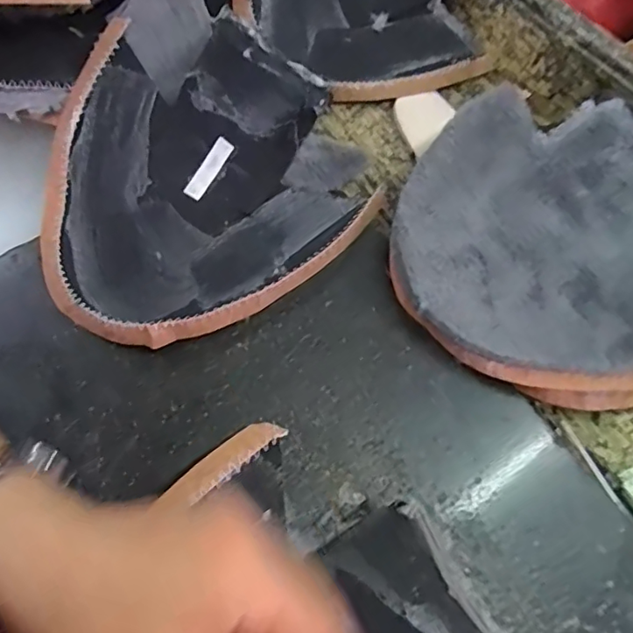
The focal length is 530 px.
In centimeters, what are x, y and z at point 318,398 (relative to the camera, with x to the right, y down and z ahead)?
(-0.1, 4.8, 33.9)

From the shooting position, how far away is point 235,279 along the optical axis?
34.7cm

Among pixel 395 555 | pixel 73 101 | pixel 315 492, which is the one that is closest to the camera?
pixel 395 555

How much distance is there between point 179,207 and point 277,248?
0.254 feet

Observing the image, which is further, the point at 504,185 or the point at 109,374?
the point at 504,185

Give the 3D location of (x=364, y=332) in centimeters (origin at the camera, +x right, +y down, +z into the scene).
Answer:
(2.9, 0.8, 35.8)

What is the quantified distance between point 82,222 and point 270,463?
0.684 ft

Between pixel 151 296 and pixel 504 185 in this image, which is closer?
pixel 151 296

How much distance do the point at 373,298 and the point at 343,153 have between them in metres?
0.121

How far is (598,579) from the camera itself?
319 millimetres

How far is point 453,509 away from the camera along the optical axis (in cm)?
32.4

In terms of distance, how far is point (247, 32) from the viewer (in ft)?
1.084

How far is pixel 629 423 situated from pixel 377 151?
268mm

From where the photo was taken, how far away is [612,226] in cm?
37.5

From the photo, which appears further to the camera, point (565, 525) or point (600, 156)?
point (600, 156)

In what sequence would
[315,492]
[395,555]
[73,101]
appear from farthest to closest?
[73,101], [315,492], [395,555]

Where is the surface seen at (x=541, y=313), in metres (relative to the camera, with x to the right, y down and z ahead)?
(0.134, -0.005, 0.347)

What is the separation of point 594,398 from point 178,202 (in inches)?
11.66

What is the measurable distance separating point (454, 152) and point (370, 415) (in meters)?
0.196

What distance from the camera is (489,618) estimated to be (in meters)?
0.275

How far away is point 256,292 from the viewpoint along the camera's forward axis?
1.123 ft

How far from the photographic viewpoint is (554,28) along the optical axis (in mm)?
436

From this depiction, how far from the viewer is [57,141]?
35.3cm
